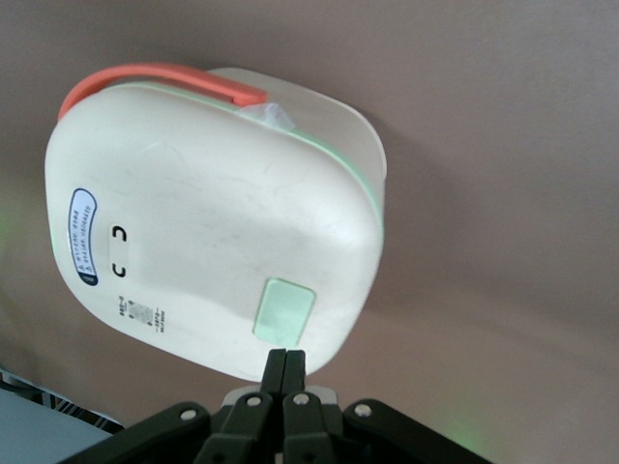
<question>From this vantage point, how far off is the surface at [586, 330]?</question>
<answer>approx. 36.9 centimetres</answer>
<question>how far away is the surface at [93, 290] from the camera in this shot</question>
<answer>approx. 21.6 centimetres</answer>
<question>Which sits in front relative to the camera, the surface at [508, 152] or the surface at [186, 163]?</question>
<answer>the surface at [186, 163]</answer>
<question>Which would the camera see as farther away: the surface at [599, 427] or the surface at [284, 384]?</question>
<answer>the surface at [599, 427]</answer>
<question>the depth at the surface at [223, 232]?</question>
<answer>approx. 17.8 centimetres</answer>
<question>Please determine how far apart the surface at [586, 330] and the surface at [508, 152] are.</question>
<answer>approx. 20.8 centimetres</answer>
